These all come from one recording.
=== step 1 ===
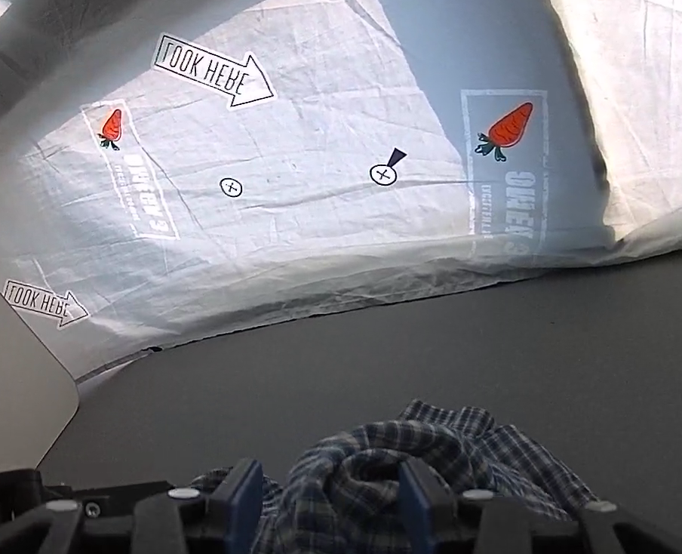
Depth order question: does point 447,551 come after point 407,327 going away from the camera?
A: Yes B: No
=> B
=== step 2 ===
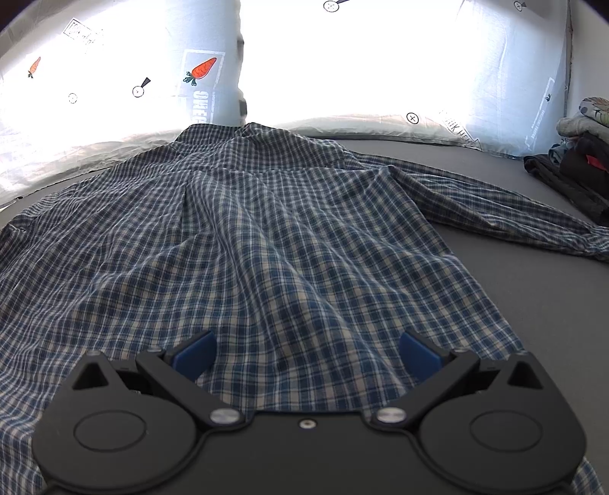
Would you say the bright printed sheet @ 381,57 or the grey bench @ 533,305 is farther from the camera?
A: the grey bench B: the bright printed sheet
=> B
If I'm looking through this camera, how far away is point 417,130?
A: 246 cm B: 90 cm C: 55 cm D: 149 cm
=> C
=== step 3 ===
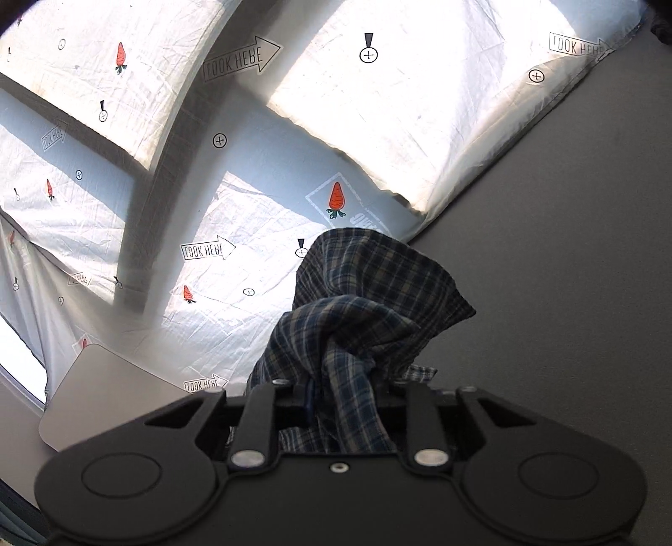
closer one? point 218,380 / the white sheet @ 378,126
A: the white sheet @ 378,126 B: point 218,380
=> A
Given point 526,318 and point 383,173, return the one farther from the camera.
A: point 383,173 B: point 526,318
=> A
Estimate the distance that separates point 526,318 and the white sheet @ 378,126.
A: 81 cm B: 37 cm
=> B
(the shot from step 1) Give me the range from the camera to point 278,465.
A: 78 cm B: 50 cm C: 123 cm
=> B
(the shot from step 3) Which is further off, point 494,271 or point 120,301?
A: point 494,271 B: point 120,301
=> B
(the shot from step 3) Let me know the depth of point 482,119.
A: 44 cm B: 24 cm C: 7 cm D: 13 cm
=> A
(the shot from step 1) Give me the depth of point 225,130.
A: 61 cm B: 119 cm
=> A
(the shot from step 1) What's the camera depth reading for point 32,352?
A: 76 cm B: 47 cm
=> A
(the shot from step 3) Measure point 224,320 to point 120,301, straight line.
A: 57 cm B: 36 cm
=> B
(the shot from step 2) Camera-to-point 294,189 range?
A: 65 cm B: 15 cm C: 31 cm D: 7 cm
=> C
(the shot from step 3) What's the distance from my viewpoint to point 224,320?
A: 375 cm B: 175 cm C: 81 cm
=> C
